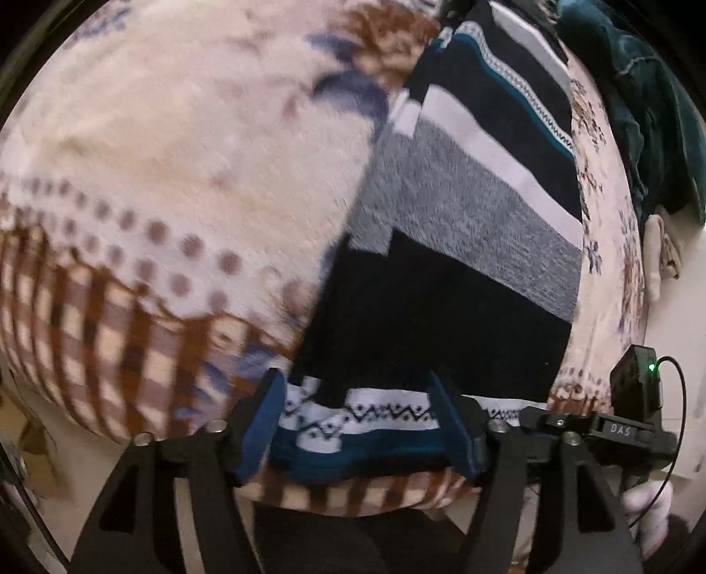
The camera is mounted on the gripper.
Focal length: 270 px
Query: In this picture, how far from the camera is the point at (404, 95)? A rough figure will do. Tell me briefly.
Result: Looking through the camera, the point at (404, 95) is about 0.18 metres away.
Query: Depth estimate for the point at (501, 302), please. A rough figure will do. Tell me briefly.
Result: The point at (501, 302) sits 0.23 metres from the camera.
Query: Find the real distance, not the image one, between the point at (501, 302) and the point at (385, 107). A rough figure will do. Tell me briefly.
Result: distance from the point at (501, 302) to the point at (385, 107) is roughly 0.20 metres
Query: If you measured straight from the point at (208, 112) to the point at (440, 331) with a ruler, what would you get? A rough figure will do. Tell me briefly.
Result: The 3D distance between the point at (208, 112) and the point at (440, 331) comes to 0.25 metres.
